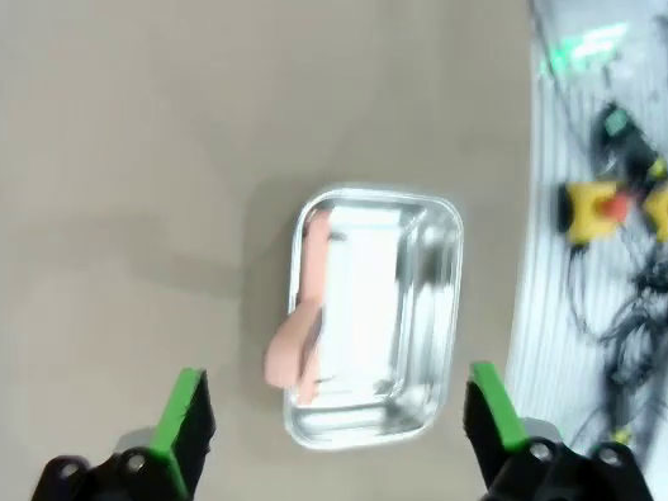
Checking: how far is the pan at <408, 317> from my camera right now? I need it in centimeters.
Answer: Roughly 38.9 centimeters.
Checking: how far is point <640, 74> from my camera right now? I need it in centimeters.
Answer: Roughly 66.9 centimeters.
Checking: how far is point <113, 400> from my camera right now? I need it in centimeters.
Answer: Roughly 32.1 centimeters.
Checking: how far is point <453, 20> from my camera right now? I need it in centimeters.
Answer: Roughly 37.5 centimeters.
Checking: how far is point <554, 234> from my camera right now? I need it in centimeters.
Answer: Roughly 62.5 centimeters.
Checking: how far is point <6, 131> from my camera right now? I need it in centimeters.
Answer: Roughly 27.6 centimeters.
